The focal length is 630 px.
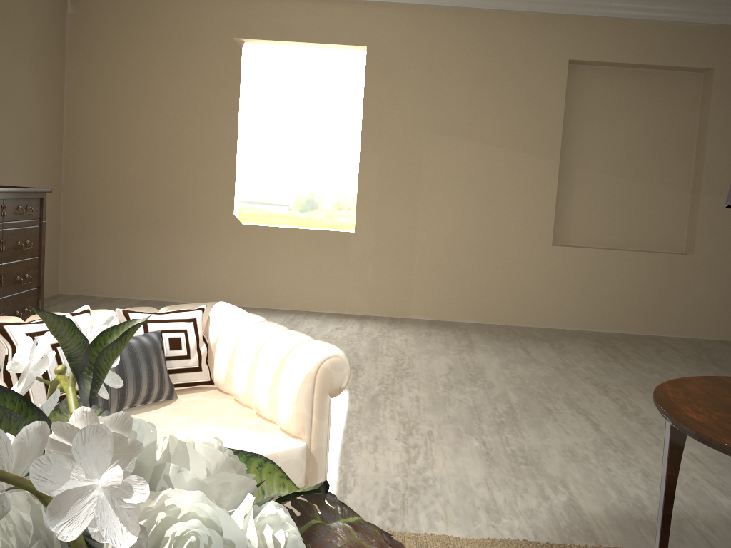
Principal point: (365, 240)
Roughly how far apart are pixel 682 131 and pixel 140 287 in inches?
164

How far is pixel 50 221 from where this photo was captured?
4508 mm

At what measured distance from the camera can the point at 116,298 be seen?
4.66 meters

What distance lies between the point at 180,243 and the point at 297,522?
13.9 feet

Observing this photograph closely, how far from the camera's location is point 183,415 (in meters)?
1.51

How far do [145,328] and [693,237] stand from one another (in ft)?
13.8

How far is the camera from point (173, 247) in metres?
4.66

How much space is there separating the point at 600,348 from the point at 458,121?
183 cm

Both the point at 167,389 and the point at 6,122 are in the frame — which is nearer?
the point at 167,389

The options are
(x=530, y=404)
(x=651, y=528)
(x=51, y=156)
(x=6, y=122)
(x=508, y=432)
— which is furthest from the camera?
(x=51, y=156)

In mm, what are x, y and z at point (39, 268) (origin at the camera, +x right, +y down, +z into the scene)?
(-1835, 161, 3560)

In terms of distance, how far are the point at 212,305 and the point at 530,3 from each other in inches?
140

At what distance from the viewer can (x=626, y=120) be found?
15.3 ft

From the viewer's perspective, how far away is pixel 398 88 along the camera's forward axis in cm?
454

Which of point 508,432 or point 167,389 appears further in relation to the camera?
point 508,432

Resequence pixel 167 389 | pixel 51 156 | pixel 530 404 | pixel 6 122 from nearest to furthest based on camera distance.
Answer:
1. pixel 167 389
2. pixel 530 404
3. pixel 6 122
4. pixel 51 156

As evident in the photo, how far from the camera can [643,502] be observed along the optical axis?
199 centimetres

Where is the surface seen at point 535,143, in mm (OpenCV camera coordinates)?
(1226, -694, 4553)

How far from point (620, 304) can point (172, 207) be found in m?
3.36

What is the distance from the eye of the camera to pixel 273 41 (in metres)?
4.57

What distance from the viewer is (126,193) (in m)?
4.63

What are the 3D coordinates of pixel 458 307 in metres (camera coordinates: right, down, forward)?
(0.69, 0.49, 4.65)

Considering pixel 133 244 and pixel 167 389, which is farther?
pixel 133 244
